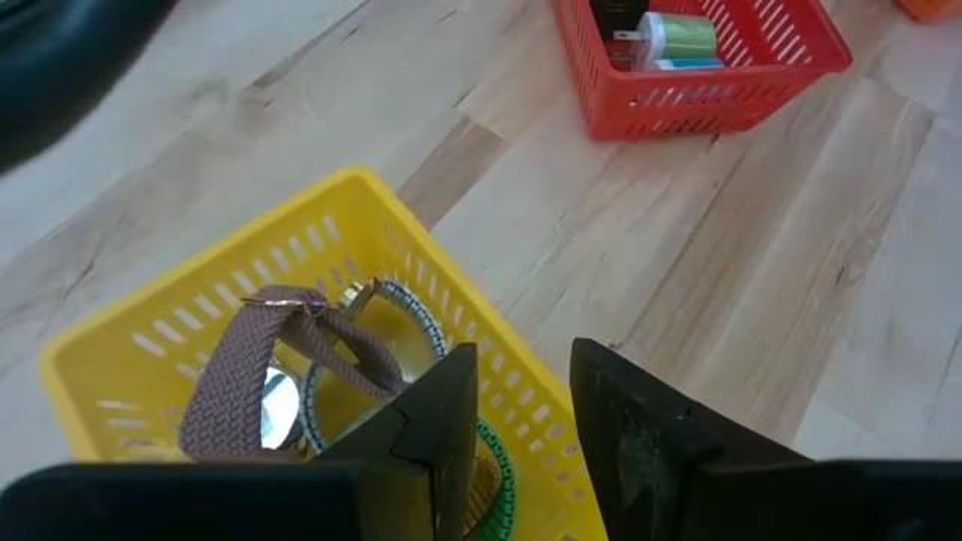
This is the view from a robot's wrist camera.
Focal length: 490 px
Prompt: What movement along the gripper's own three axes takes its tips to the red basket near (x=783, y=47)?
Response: 13.6cm to the right, 8.0cm up and 16.3cm forward in the hand's frame.

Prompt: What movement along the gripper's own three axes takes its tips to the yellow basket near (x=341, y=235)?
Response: 6.4cm to the left, 0.7cm up and 7.9cm forward in the hand's frame.

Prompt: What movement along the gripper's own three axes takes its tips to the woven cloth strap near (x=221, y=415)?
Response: 7.8cm to the left, 2.1cm down and 0.8cm forward in the hand's frame.

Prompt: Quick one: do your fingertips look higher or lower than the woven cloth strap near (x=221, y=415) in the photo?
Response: The fingertips are higher in the photo.

